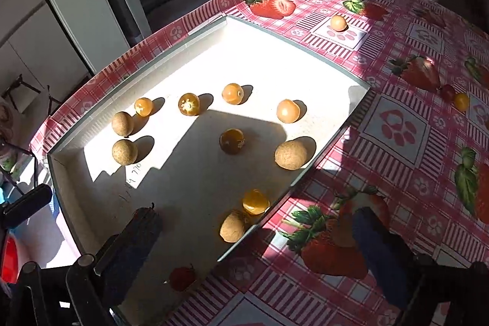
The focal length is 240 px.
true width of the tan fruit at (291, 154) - 26 mm
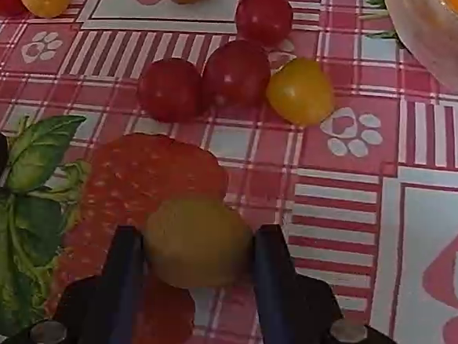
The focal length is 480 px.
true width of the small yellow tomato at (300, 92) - 18 mm
